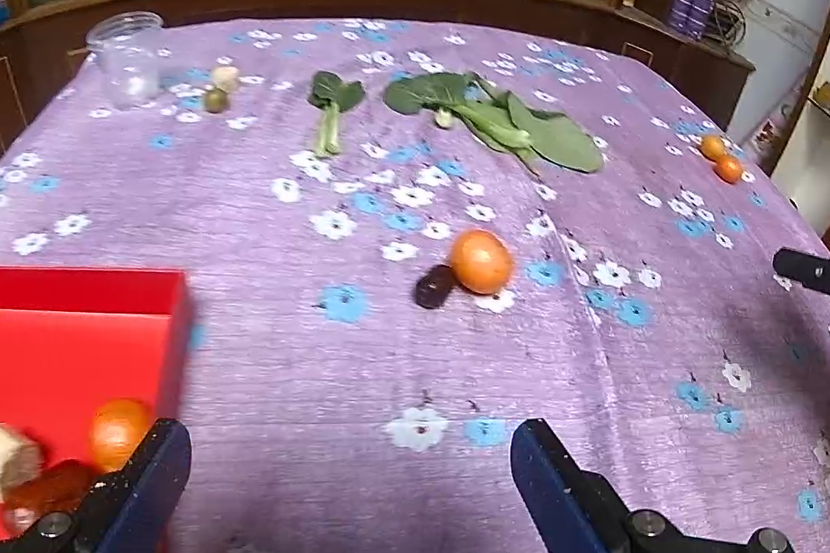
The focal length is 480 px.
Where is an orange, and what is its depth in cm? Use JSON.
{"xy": [481, 264], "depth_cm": 24.9}
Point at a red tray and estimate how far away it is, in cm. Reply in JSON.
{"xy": [19, 348], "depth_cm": 21.6}
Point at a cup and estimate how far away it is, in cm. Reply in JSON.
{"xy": [122, 42], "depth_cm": 36.9}
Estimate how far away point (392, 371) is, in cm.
23.2
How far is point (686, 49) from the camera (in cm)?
109.1
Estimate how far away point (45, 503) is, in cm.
14.5
